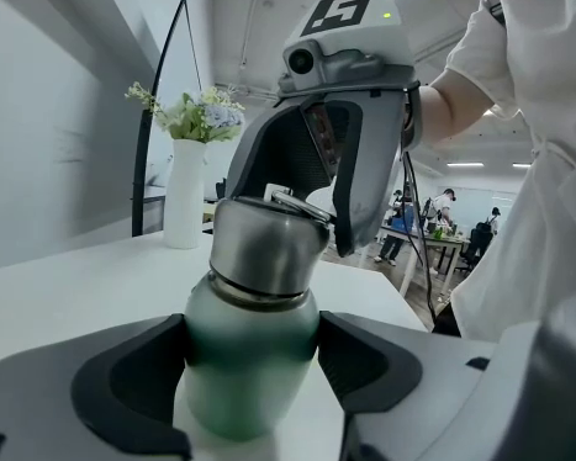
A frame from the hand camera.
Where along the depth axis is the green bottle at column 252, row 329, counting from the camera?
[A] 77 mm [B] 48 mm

[A]

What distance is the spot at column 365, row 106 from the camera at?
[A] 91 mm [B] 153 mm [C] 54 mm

[A]

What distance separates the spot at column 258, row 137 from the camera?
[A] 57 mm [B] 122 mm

[B]

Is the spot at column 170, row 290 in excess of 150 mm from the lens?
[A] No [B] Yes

[B]

